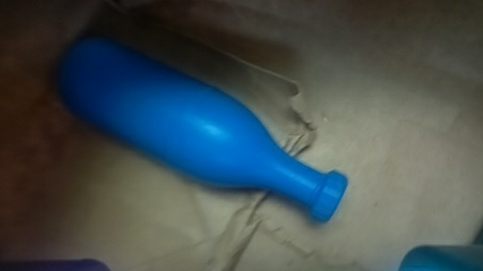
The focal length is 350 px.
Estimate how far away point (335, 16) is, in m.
0.13
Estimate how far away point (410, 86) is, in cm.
13.5
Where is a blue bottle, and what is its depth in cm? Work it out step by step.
Position in the image: (166, 114)
Opposite edges: (62, 62), (339, 200)
Apparent size = sqrt((339 - 62)^2 + (200 - 62)^2) = 309 px
Physical size: about 11.4 cm
Distance = focal length * physical size / apparent size = 350 * 11.4 / 309 = 12.9 cm
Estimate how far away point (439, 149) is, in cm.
13.3
